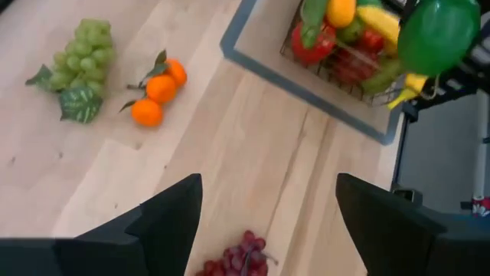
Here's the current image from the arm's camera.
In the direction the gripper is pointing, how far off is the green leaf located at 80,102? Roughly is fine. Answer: Approximately 22cm.
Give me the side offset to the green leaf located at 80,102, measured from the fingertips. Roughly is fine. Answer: Left by 23cm.
